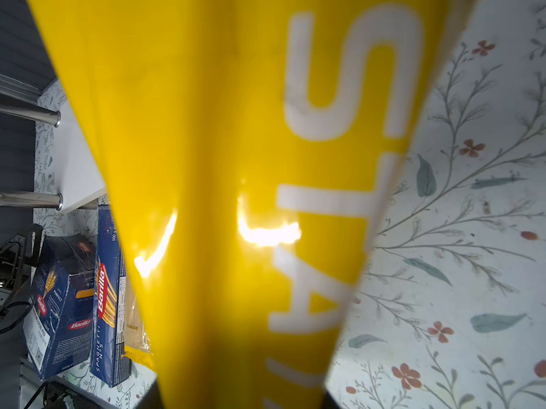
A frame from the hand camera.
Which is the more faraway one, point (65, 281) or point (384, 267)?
point (65, 281)
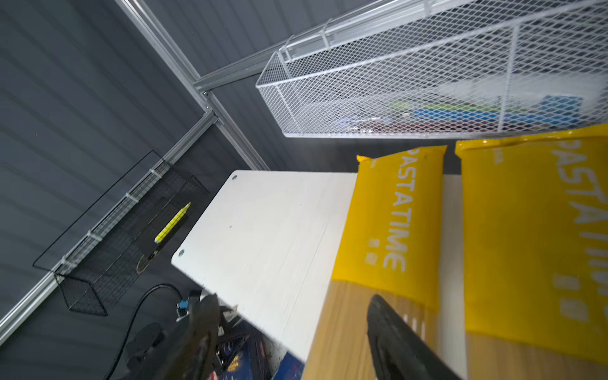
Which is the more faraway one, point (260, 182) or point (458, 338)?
point (260, 182)
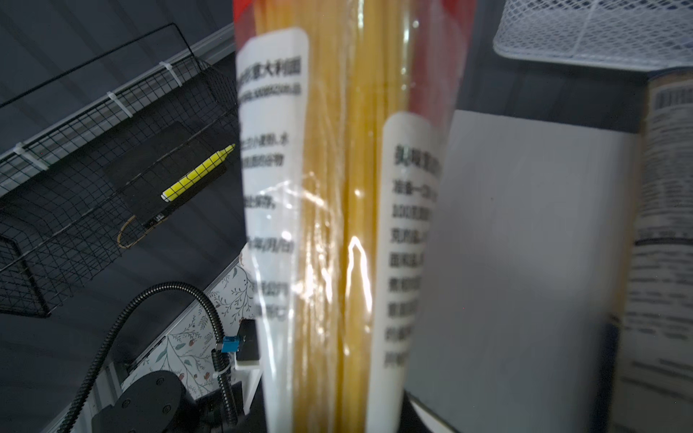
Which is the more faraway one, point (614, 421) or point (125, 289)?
point (125, 289)
